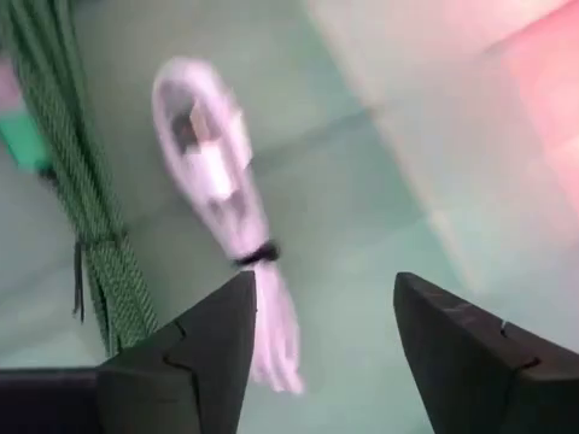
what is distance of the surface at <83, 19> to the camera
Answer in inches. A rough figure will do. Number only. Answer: 5
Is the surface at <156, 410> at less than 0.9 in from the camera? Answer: no
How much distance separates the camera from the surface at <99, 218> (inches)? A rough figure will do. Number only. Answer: 5
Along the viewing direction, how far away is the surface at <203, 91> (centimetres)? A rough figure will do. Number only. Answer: 10
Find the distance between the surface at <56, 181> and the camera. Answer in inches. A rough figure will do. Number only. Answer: 4
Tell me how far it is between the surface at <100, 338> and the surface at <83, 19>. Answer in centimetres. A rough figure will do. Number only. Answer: 11
